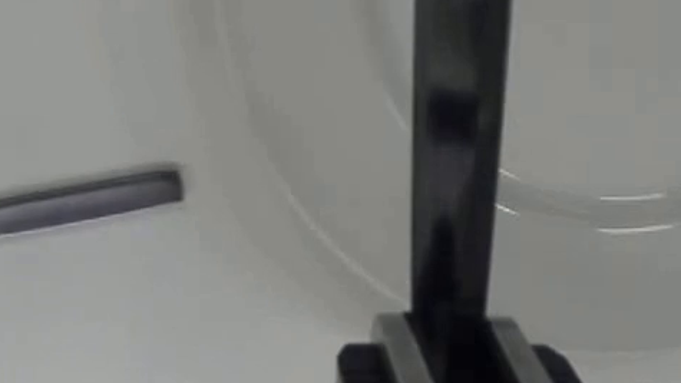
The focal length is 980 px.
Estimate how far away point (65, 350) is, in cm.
31.4
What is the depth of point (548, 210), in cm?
30.0
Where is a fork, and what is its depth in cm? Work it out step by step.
Location: (465, 22)
Edge pixels: (414, 42), (508, 46)
Apparent size = √((508 - 414)² + (46 - 42)²) = 94 px
Physical size ≈ 1.4 cm
Depth = focal length · physical size / apparent size = 980 · 1.4 / 94 = 14.6 cm
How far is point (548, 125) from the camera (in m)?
0.290
